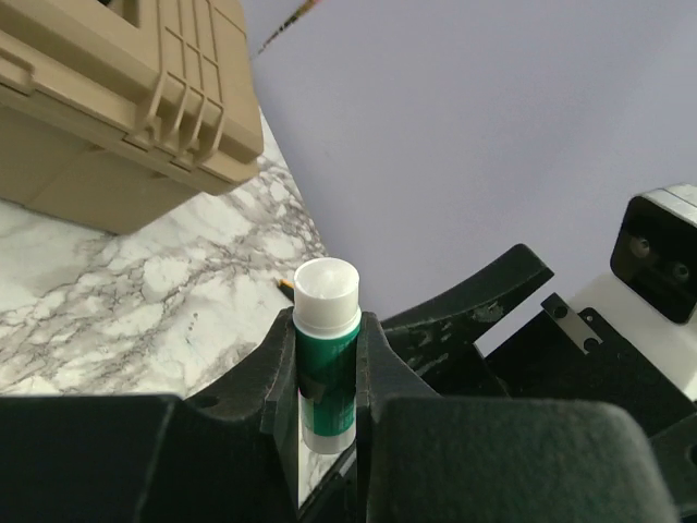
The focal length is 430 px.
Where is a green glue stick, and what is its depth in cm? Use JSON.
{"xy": [325, 311], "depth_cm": 11.1}
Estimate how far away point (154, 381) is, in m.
0.441
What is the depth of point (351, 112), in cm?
82.0
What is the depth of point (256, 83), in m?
0.901
